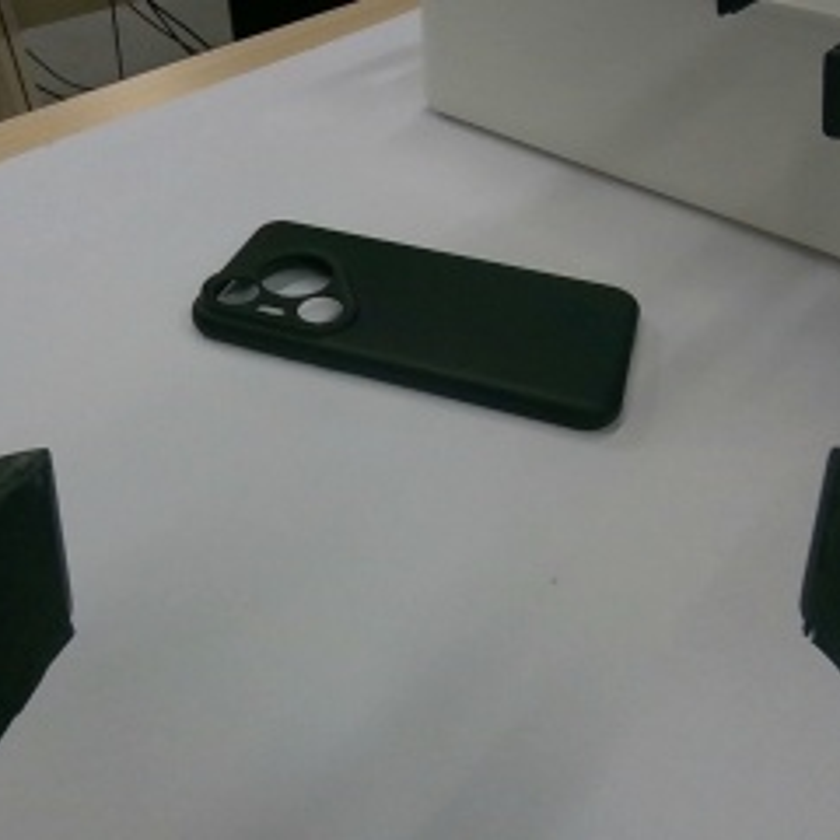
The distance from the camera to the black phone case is 11.0 inches.
